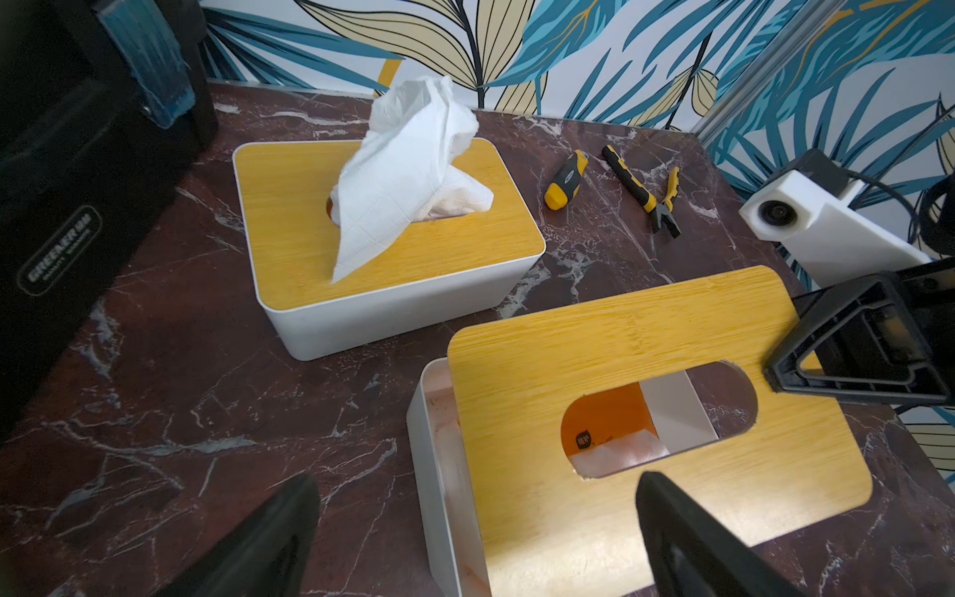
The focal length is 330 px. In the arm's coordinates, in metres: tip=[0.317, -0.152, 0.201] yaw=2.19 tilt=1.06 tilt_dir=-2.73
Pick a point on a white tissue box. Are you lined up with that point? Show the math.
White tissue box: at (452, 266)
Spot straight below the gripper: (390, 506)
Gap right in the image ≈ 0.014 m
Gap up in the image ≈ 0.139 m
Image right, in the arm's axes = (cos(yaw), sin(yaw)) = (cos(2.19), sin(2.19)) = (-0.580, 0.814)
Image up, in the arm's axes = (-sin(yaw), cos(yaw)) = (-0.814, -0.580)
Move = gap right · image right + gap up · image up = 0.014 · (-0.580, 0.814) + 0.139 · (-0.814, -0.580) = (-0.121, -0.069) m
New position = tip + move = (0.317, -0.152) + (-0.121, -0.069) = (0.196, -0.221) m
Length of the move = √((-0.121)² + (-0.069)²) = 0.139 m
Lined up (within 0.02 m)? 0.139 ≥ 0.02, so no
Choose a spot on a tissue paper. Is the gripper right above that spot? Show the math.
Tissue paper: at (399, 185)
Spot straight below the gripper: (390, 506)
Gap right in the image ≈ -0.033 m (as if seen from straight overhead; perspective puts the point's pixel right of the landing spot)
Gap up in the image ≈ 0.134 m
Image right, in the arm's axes = (cos(yaw), sin(yaw)) = (cos(2.19), sin(2.19)) = (-0.580, 0.814)
Image up, in the arm's axes = (-sin(yaw), cos(yaw)) = (-0.814, -0.580)
Move = gap right · image right + gap up · image up = -0.033 · (-0.580, 0.814) + 0.134 · (-0.814, -0.580) = (-0.090, -0.105) m
New position = tip + move = (0.317, -0.152) + (-0.090, -0.105) = (0.227, -0.257) m
Length of the move = √((-0.090)² + (-0.105)²) = 0.138 m
Lined up (within 0.02 m)? 0.138 ≥ 0.02, so no
